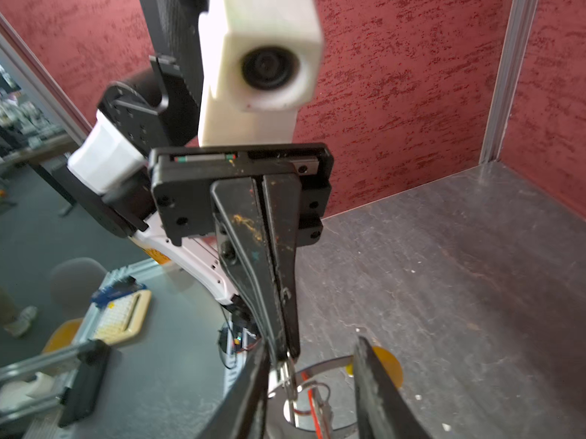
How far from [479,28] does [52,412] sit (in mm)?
1277

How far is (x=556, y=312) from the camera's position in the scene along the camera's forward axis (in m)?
0.429

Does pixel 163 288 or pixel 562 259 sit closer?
pixel 562 259

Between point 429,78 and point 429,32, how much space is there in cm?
9.9

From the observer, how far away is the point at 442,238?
1.973 ft

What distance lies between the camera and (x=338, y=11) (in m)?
0.503

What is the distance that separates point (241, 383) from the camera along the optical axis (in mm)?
75

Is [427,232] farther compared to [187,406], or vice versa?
[427,232]

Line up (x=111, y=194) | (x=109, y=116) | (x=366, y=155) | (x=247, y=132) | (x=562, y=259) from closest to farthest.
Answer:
(x=247, y=132)
(x=109, y=116)
(x=111, y=194)
(x=562, y=259)
(x=366, y=155)

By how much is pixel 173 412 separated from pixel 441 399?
1.636 ft

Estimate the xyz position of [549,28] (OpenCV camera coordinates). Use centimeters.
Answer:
(55.6, -38.8, 49.6)

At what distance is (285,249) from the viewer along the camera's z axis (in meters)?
0.118

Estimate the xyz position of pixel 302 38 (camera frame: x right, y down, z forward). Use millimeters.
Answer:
(3, -52, 76)

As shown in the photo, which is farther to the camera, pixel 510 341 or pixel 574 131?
pixel 574 131

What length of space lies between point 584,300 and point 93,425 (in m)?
0.983

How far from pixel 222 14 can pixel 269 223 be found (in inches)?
3.04

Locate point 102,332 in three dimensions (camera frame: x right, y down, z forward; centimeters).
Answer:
(-49.1, 27.4, 69.0)

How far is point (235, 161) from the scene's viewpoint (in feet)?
0.443

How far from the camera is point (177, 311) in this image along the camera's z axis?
69.2 centimetres

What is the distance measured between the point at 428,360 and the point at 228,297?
37.4 cm

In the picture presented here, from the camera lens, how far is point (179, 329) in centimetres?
65.3

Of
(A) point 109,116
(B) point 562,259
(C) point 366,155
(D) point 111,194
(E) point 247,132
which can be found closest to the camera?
(E) point 247,132

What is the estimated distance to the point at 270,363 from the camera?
0.339 ft
